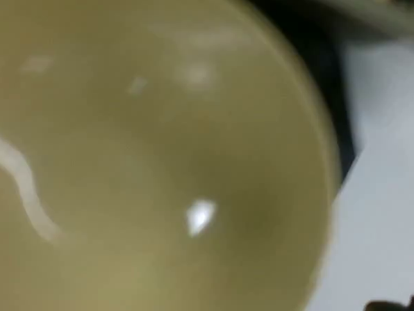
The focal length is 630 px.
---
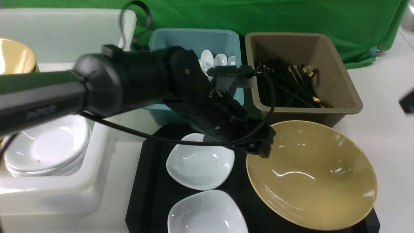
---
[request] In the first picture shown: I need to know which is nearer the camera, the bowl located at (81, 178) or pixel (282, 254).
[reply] Pixel (282, 254)
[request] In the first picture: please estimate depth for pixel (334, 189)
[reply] 0.294 m
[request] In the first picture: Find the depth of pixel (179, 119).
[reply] 0.345 m
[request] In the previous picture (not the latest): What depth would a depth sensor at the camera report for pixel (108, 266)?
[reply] 0.343 m
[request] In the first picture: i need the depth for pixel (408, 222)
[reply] 0.387 m
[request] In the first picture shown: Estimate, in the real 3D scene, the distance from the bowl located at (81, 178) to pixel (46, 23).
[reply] 0.089 m
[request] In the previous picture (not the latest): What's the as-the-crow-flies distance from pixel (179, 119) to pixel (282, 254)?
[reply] 0.095 m
